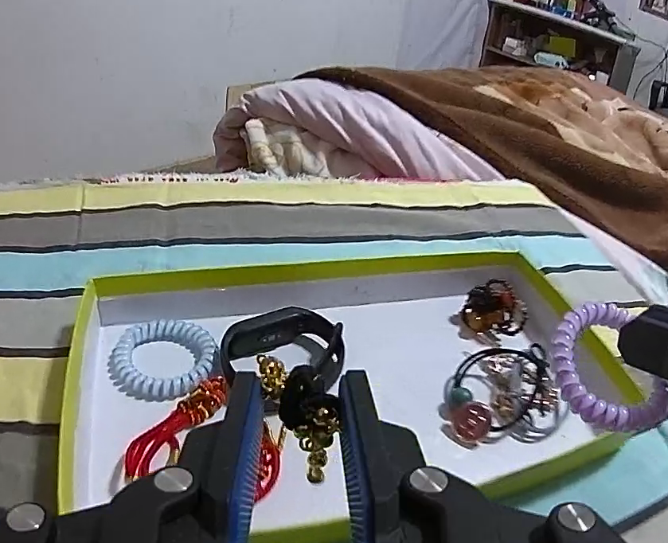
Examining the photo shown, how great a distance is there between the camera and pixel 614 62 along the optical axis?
74.62 inches

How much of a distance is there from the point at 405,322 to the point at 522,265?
0.10 m

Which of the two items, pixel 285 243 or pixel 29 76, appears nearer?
pixel 285 243

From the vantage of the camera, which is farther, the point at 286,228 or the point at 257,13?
the point at 257,13

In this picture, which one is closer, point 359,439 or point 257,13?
point 359,439

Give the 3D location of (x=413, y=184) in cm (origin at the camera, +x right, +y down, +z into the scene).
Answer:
(7.7, -8.3, 46.2)

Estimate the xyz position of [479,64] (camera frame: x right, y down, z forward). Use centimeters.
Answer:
(77.7, -106.8, 232.2)

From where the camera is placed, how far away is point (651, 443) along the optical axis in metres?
0.24

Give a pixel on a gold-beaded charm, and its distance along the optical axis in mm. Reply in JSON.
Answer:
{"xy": [310, 413], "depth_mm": 121}

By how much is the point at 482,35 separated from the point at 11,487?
8.492 ft

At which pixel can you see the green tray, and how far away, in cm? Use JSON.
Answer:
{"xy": [537, 473], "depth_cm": 19.4}

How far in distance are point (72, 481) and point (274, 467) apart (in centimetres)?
8.3

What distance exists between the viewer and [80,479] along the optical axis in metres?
0.17

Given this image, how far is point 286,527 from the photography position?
15.2 cm

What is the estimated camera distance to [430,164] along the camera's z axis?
0.59m

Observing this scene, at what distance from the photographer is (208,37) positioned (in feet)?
4.05

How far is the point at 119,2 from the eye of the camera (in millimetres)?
1002

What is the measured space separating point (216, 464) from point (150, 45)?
51.54 inches

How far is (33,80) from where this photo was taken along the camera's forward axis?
3.129 feet
